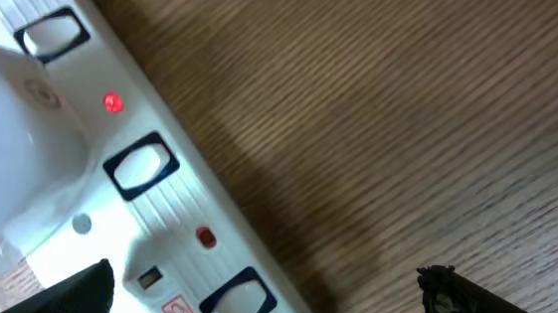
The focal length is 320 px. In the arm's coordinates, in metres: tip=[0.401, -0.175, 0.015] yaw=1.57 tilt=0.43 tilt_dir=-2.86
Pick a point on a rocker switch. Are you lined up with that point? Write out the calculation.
Rocker switch: at (140, 167)
Spot straight below the gripper: (272, 269)
Offset right in the image ≈ -0.044 m
Offset up in the image ≈ 0.033 m
Image right, in the arm's axes = (cos(yaw), sin(yaw)) = (cos(1.57), sin(1.57)) = (0.001, 1.000)
Image up, in the arm's axes = (-sin(yaw), cos(yaw)) = (-1.000, 0.001)
Move = offset right × image right + offset up × image up = -0.044 × (0.001, 1.000) + 0.033 × (-1.000, 0.001) = (-0.033, -0.044) m
Target = tip + move = (0.401, -0.175) + (-0.033, -0.044) = (0.368, -0.219) m
Length of the move = √((-0.033)² + (-0.044)²) = 0.055 m
Lined up (within 0.02 m)? 0.055 ≥ 0.02, so no
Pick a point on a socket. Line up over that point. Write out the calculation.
Socket: at (178, 208)
Spot straight below the gripper: (272, 269)
Offset right in the image ≈ -0.031 m
Offset up in the image ≈ 0.020 m
Image right, in the arm's axes = (cos(yaw), sin(yaw)) = (cos(1.57), sin(1.57)) = (0.001, 1.000)
Image up, in the arm's axes = (-sin(yaw), cos(yaw)) = (-1.000, 0.001)
Move = offset right × image right + offset up × image up = -0.031 × (0.001, 1.000) + 0.020 × (-1.000, 0.001) = (-0.020, -0.031) m
Target = tip + move = (0.401, -0.175) + (-0.020, -0.031) = (0.381, -0.206) m
Length of the move = √((-0.020)² + (-0.031)²) = 0.037 m
Lined up already (within 0.02 m)? 0.037 ≥ 0.02, so no
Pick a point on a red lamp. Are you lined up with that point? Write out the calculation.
Red lamp: at (111, 102)
Spot straight below the gripper: (272, 269)
Offset right in the image ≈ -0.055 m
Offset up in the image ≈ 0.054 m
Image right, in the arm's axes = (cos(yaw), sin(yaw)) = (cos(1.57), sin(1.57)) = (0.001, 1.000)
Image up, in the arm's axes = (-sin(yaw), cos(yaw)) = (-1.000, 0.001)
Move = offset right × image right + offset up × image up = -0.055 × (0.001, 1.000) + 0.054 × (-1.000, 0.001) = (-0.054, -0.055) m
Target = tip + move = (0.401, -0.175) + (-0.054, -0.055) = (0.347, -0.230) m
Length of the move = √((-0.054)² + (-0.055)²) = 0.077 m
Lined up (within 0.02 m)? 0.077 ≥ 0.02, so no
